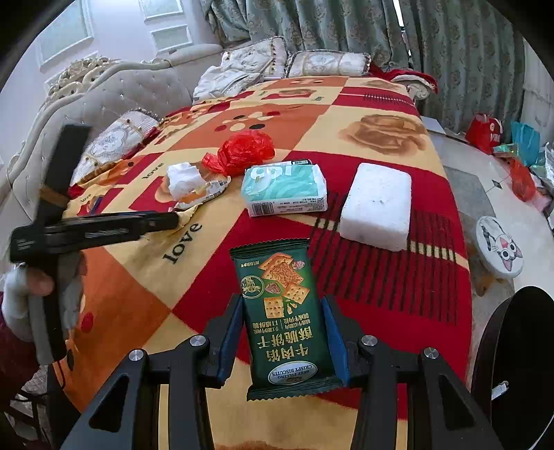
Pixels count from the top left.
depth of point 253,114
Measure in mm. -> 453 millimetres
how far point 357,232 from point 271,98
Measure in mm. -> 590 millimetres
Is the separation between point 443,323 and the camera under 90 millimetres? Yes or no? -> no
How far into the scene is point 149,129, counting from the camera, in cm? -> 87.9 centimetres
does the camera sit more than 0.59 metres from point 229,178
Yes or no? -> no
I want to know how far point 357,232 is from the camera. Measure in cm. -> 16.3 centimetres
